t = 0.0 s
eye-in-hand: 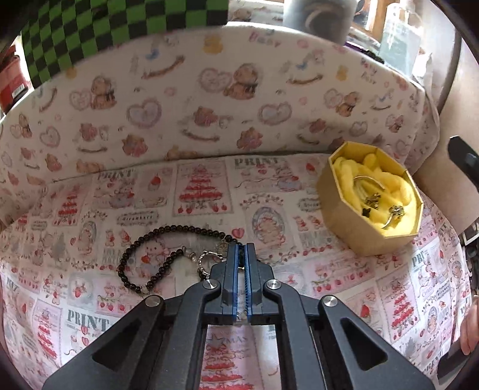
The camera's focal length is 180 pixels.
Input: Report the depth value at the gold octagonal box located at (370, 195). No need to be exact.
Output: 16 centimetres
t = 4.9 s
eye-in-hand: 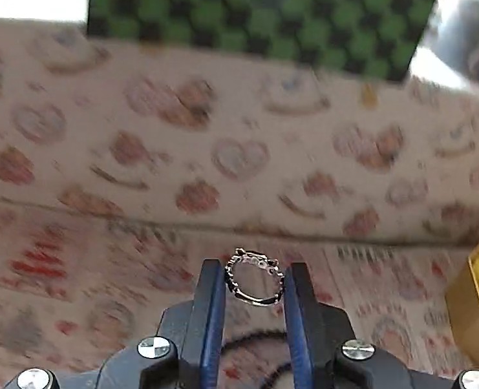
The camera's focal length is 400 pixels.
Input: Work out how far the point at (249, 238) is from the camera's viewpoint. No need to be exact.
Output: 29 centimetres
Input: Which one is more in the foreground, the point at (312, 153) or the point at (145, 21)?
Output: the point at (145, 21)
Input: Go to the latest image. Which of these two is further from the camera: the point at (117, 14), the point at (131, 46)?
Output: the point at (131, 46)
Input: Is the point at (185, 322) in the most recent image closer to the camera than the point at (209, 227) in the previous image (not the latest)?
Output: yes
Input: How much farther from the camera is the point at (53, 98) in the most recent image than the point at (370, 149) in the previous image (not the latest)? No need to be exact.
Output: 4 centimetres
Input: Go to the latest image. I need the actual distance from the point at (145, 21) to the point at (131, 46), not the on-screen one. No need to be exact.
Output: 3 centimetres
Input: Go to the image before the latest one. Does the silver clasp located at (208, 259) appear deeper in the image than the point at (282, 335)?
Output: yes
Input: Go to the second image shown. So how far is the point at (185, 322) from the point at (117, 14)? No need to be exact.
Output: 14 centimetres
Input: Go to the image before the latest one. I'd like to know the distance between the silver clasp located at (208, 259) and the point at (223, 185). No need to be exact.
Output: 8 centimetres
